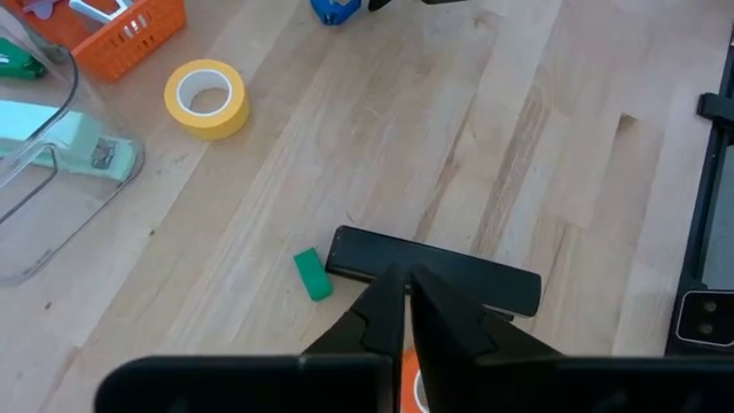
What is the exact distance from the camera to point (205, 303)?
27.9 centimetres

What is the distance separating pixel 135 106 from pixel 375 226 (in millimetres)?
227

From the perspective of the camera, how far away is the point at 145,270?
0.919ft

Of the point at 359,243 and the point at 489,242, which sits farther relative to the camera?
the point at 489,242

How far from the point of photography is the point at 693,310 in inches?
11.77

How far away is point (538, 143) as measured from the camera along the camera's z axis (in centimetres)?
34.4

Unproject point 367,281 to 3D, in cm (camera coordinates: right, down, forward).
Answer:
(-0.2, 5.3, 27.5)

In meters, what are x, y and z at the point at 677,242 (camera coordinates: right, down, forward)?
(0.280, 0.029, 0.335)

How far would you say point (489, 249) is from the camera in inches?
12.35

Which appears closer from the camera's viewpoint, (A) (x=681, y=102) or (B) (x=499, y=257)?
(B) (x=499, y=257)

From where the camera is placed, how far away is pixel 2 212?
0.279m

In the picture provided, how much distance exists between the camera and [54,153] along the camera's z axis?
24.8 cm

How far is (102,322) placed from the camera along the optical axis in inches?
10.55

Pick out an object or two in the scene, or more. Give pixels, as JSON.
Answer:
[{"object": "black stapler", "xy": [435, 273]}]

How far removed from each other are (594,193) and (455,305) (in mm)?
323

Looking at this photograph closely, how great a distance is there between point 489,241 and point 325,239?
0.138 m

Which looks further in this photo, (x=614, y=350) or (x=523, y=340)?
(x=614, y=350)

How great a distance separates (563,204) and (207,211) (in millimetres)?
306
